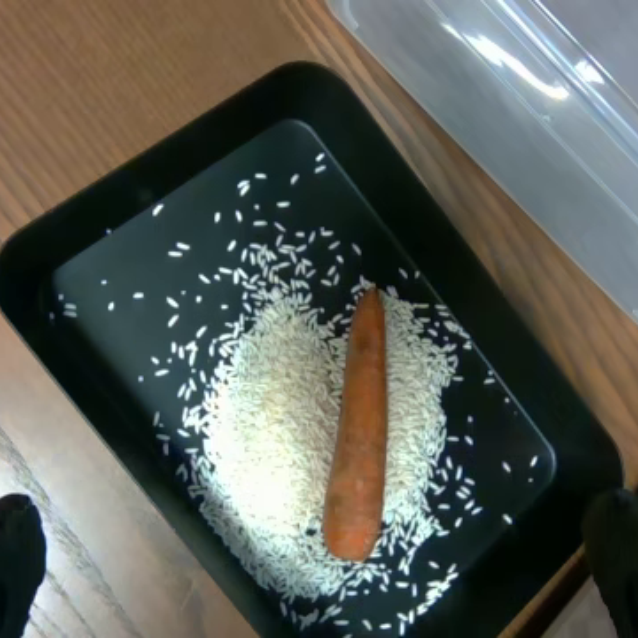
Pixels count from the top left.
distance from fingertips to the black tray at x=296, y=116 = 25 cm
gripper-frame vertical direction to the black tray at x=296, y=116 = up
